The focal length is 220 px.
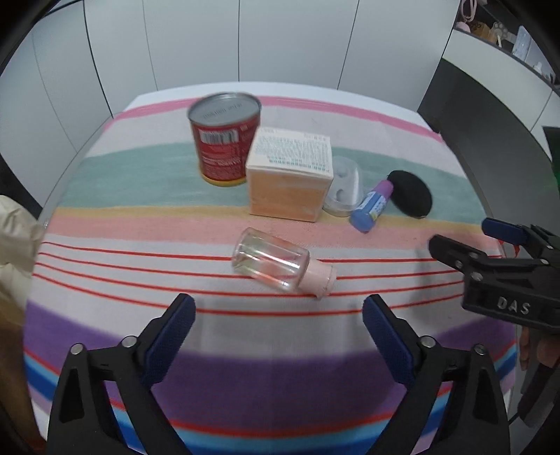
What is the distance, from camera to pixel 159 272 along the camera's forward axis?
13.3 centimetres

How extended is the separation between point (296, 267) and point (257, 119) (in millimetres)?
106

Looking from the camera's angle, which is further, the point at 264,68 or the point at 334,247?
the point at 264,68

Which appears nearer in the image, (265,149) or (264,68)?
(265,149)

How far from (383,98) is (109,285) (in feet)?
3.859

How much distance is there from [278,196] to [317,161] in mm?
34

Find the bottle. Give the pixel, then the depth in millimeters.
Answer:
(277, 264), 123 millimeters

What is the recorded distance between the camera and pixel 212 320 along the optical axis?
0.403 ft

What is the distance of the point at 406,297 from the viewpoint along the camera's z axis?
0.138 meters

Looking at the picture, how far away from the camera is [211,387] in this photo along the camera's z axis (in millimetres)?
102

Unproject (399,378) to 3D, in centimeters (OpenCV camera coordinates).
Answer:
(4.7, 5.5, 6.1)

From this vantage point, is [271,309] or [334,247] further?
[334,247]

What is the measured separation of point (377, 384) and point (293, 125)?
0.853 ft

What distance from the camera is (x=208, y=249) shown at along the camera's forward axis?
14.5 cm

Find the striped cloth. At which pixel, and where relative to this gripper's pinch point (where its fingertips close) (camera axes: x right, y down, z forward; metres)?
[140,224], offset (-0.112, -0.045, 0.018)

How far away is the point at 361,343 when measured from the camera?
0.399ft

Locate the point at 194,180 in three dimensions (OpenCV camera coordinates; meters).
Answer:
(-0.074, -0.050, 0.174)

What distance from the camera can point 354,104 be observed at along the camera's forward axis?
276mm

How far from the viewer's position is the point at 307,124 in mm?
228
